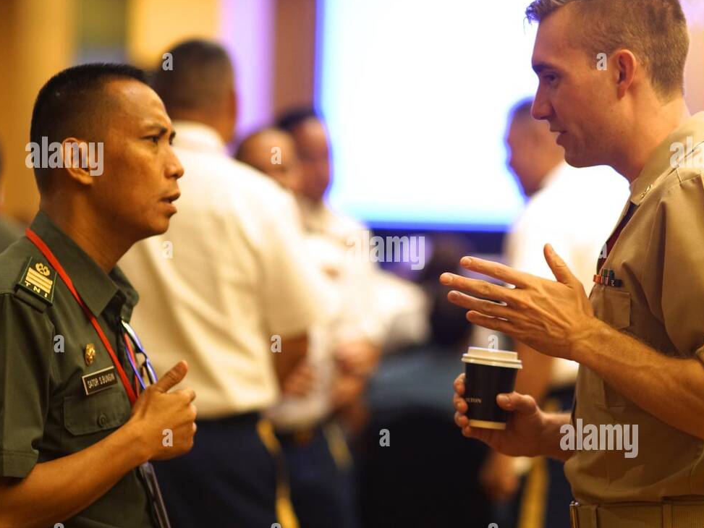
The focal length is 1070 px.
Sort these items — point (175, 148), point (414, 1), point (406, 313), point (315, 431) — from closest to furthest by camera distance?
point (175, 148) → point (315, 431) → point (406, 313) → point (414, 1)

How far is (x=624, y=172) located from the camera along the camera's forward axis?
1.78m

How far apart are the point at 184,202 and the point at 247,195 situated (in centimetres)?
17

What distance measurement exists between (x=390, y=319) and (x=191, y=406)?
2.98 metres

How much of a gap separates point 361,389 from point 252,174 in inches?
54.1

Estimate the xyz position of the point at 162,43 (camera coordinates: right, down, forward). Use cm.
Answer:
(-137, -159, 780)

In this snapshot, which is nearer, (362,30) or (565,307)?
(565,307)

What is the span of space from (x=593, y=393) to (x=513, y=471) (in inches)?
78.8

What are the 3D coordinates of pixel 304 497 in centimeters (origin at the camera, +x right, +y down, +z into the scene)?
(-16, 77, 353)

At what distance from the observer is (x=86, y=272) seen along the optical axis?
172cm

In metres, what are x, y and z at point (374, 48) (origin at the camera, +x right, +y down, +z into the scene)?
(0.15, -1.44, 7.14)

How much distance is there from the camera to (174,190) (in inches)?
71.2

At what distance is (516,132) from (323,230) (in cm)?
96

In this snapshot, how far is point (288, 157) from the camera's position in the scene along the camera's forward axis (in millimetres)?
3653

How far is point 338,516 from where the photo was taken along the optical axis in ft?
11.7

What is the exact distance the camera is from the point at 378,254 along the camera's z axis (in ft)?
21.0

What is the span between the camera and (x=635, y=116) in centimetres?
173

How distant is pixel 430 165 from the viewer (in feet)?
23.2

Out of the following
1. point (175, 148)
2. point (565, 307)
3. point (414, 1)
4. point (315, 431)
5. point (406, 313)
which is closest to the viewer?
point (565, 307)

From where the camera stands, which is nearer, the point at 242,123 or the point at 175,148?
the point at 175,148

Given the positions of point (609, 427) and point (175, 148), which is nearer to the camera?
point (609, 427)

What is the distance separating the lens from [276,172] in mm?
3596

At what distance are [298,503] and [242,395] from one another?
3.08 feet
